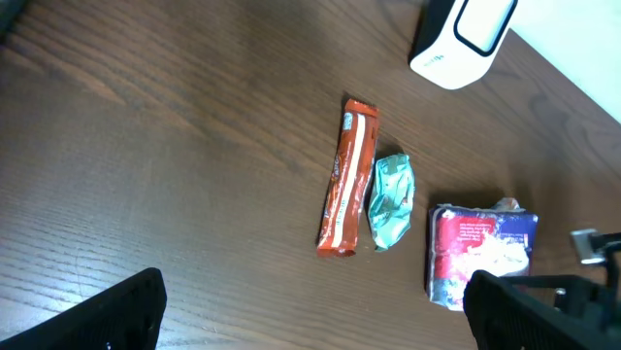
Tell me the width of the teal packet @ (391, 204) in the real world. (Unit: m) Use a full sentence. The span of the teal packet @ (391, 204) from edge to edge is 0.049 m.
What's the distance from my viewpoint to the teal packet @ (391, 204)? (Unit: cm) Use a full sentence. From the viewpoint of this photo, the teal packet @ (391, 204) is 36.1 cm away.
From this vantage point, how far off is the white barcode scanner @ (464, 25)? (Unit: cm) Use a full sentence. Looking through the camera, the white barcode scanner @ (464, 25) is about 35.5 cm away.
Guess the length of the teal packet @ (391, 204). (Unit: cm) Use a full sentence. Tip to tip, the teal packet @ (391, 204) measures about 11.4 cm.
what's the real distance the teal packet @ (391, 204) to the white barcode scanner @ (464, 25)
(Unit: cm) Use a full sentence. In the real scene, the teal packet @ (391, 204) and the white barcode scanner @ (464, 25) are separated by 21.9 cm, point to point.
